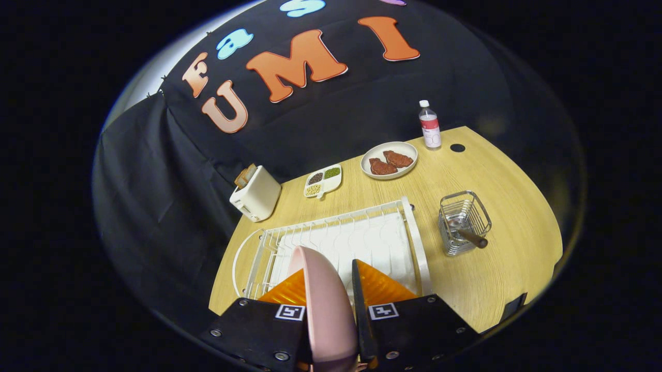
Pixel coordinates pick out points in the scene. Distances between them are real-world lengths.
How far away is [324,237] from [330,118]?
0.531 metres

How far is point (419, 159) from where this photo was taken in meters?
0.498

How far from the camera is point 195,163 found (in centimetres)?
74.3

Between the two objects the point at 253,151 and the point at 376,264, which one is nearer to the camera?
the point at 376,264

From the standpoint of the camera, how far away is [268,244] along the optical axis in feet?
1.565

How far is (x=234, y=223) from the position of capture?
0.946 metres

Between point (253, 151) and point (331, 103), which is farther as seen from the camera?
point (253, 151)

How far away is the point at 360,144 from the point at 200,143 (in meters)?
0.932

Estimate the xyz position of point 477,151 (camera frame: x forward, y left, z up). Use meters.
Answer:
(0.391, -0.458, 0.154)

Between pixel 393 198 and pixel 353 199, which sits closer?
pixel 393 198

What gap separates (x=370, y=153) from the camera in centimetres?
61.3

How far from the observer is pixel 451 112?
51.7 centimetres

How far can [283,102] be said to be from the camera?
586 millimetres

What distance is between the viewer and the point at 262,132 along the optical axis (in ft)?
2.299

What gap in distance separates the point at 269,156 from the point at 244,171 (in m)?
0.245

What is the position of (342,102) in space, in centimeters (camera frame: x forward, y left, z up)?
(57.3, -2.1, 40.8)

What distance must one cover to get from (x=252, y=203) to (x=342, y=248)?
0.389m

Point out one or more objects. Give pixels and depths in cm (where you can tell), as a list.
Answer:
- round white plate [389,159]: 54.4 cm
- small wire basket [464,221]
- pink plate [323,299]
- white toaster [256,195]: 57.0 cm
- clear bottle [429,125]
- pale wooden tabletop [496,279]
